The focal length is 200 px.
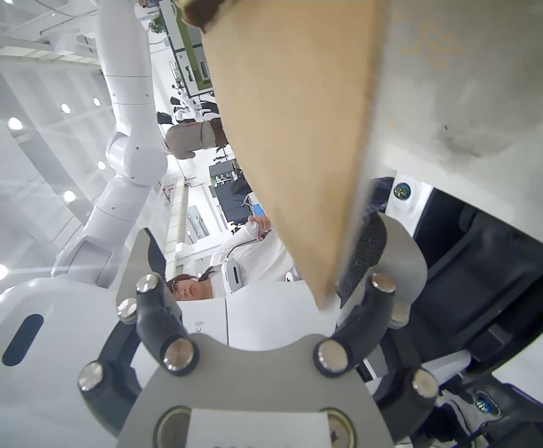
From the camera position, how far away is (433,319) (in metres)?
0.452

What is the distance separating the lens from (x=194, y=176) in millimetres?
6576

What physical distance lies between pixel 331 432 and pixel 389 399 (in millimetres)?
27

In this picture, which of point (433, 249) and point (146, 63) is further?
point (433, 249)

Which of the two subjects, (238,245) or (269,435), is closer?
(269,435)

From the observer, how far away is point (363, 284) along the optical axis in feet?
0.257

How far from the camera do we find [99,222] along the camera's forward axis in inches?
16.38

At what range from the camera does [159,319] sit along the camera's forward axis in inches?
2.71

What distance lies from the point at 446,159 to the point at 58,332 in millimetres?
496

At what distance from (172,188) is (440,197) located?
7.388 meters

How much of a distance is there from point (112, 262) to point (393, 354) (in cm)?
53.7

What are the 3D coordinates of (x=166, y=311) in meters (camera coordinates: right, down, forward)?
(-0.034, 0.035, 0.074)

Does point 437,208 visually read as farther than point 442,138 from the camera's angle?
Yes

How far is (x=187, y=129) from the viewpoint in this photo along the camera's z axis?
8.282 ft

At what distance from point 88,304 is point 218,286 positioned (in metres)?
0.668

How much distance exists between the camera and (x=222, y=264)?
0.949 m

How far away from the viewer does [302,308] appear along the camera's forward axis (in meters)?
0.330

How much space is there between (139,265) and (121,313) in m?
0.021

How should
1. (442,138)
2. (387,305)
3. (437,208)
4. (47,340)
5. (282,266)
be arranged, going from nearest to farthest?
(387,305)
(442,138)
(47,340)
(437,208)
(282,266)

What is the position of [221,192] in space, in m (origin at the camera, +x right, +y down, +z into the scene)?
(-1.069, -0.640, 5.520)

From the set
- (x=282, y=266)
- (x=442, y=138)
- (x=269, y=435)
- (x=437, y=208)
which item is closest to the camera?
(x=269, y=435)

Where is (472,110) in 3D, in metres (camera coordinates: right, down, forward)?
(0.165, -0.082, 0.139)

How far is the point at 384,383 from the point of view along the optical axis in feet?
0.219
